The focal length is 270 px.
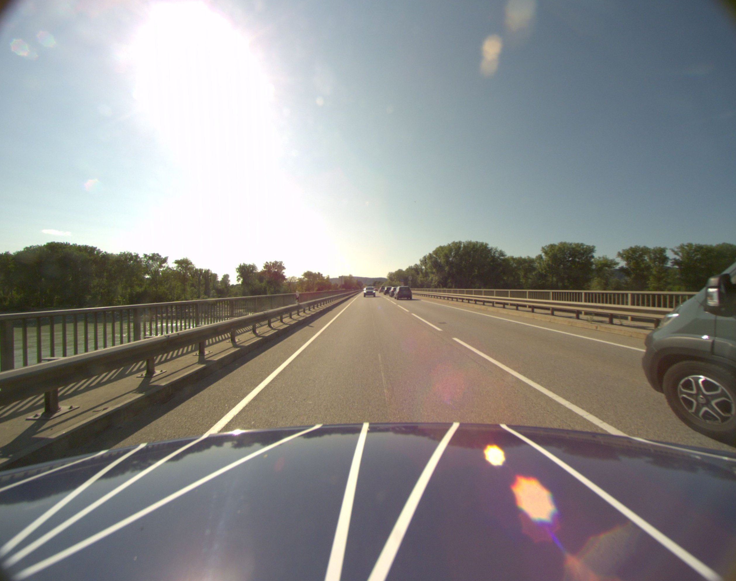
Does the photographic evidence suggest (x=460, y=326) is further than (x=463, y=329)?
Yes

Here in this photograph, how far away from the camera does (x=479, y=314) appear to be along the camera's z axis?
14.7 m

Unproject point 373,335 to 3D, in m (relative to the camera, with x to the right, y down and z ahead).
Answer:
(0.20, 1.54, 9.10)

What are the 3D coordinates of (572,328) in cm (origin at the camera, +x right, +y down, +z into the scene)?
(709, 130, 927)

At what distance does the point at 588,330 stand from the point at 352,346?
24.8ft

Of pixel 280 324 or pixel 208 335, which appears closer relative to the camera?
pixel 208 335

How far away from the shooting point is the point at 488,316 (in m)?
13.6

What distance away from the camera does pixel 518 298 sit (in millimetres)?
15656

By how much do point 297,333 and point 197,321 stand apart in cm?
352

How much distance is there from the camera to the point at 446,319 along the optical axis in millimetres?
12833

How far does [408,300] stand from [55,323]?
88.4 ft

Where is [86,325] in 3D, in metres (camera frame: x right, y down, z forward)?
(-4.63, 0.58, 4.37)

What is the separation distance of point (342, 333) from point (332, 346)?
2041 mm

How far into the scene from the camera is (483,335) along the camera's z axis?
8.67m

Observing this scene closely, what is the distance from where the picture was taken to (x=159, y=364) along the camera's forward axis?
4044mm

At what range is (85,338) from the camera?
4.48 m

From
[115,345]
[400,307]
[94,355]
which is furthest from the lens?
[400,307]

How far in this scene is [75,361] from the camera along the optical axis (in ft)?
13.8

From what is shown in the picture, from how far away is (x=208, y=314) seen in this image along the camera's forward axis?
25.4ft

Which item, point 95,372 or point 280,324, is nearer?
point 95,372

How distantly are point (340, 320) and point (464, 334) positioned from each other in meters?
6.47

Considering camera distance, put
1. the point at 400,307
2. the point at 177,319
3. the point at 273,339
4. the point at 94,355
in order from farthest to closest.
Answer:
the point at 400,307 → the point at 273,339 → the point at 177,319 → the point at 94,355

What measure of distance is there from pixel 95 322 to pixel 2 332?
119cm
